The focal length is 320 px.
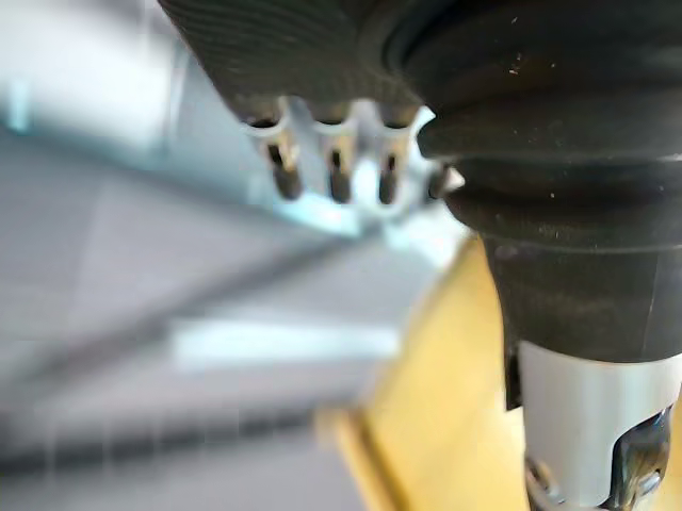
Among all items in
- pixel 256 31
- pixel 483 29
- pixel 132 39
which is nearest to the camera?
pixel 483 29

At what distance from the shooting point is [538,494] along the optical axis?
63 millimetres

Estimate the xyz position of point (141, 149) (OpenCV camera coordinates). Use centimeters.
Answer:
(-16.1, -8.9, 25.1)

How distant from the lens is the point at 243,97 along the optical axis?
97 mm

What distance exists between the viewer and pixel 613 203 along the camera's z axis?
0.045 meters

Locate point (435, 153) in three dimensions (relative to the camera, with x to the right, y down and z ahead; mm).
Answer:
(17, -22, 62)

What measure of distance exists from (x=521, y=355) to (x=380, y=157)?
110 mm

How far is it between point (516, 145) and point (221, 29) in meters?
0.067

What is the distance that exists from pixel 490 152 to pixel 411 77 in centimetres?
2.3

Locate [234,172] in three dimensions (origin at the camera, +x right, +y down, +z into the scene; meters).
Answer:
(-0.102, -0.082, 0.287)

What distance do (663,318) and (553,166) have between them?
28 mm

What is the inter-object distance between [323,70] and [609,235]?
6.9 cm

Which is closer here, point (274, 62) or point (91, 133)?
point (274, 62)

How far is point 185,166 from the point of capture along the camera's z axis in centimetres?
27.0

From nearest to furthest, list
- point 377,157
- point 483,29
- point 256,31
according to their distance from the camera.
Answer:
point 483,29, point 256,31, point 377,157

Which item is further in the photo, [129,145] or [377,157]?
[129,145]

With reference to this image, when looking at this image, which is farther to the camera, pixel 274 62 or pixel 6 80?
pixel 6 80

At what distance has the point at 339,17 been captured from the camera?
0.197 feet

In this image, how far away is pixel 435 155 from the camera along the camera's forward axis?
0.063 metres

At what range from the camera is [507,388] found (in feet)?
0.239

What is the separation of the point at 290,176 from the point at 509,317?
12.4 centimetres

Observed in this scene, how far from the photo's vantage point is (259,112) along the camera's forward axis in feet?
0.360

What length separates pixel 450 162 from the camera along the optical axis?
0.063 m
